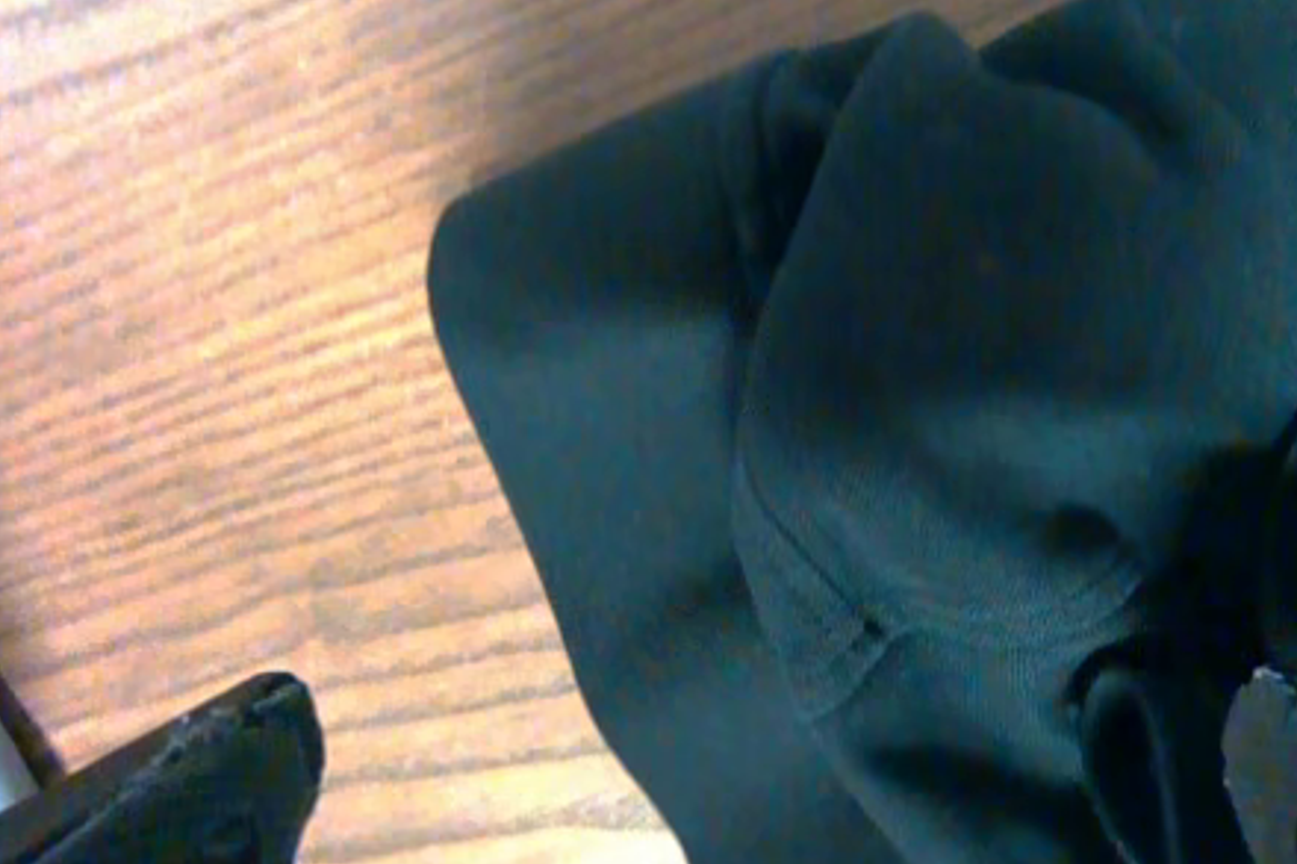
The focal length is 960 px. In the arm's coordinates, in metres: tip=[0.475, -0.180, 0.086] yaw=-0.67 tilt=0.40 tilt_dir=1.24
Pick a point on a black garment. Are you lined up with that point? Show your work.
Black garment: at (903, 325)
Where the gripper would land: (824, 556)
Error right in the picture: about 0.012 m
Error up in the picture: about 0.039 m
Picture right, in the arm's axes = (cos(yaw), sin(yaw)) = (cos(-0.67), sin(-0.67)) = (0.784, -0.621)
Picture up, in the arm's axes = (-sin(yaw), cos(yaw)) = (0.621, 0.784)
Move = error right * picture right + error up * picture up = 0.012 * (0.784, -0.621) + 0.039 * (0.621, 0.784) = (0.034, 0.023) m
Target = tip + move = (0.475, -0.180) + (0.034, 0.023) = (0.509, -0.157) m
Length of the move = sqrt(0.034^2 + 0.023^2) = 0.041 m
Lined up (within 0.02 m)? 0.041 >= 0.02, so no
